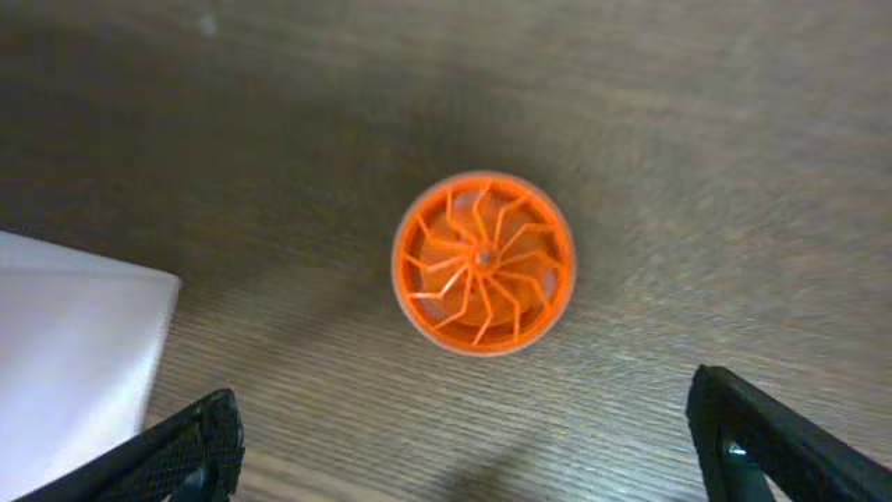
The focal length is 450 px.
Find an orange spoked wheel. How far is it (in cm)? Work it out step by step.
Location: (484, 255)
Endpoints: (392, 264), (574, 264)
Apparent span = 574 − 392 = 182 px
True span ≈ 5.1 cm
Distance = focal length × true span / apparent span = 450 × 5.1 / 182 = 12.6 cm
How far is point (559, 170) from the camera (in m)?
0.15
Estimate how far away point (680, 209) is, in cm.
14.7
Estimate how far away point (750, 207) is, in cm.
14.6
